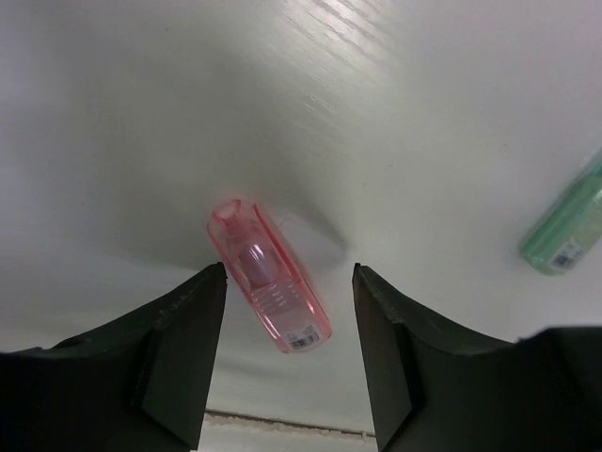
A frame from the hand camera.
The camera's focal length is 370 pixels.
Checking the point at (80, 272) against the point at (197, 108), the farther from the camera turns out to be the point at (80, 272).
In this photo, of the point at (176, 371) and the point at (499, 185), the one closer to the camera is the point at (176, 371).
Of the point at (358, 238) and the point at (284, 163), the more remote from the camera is the point at (358, 238).
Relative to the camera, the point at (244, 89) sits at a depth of 12 centimetres.
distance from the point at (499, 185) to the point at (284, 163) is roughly 9 centimetres
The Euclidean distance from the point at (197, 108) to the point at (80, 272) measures 8 centimetres.
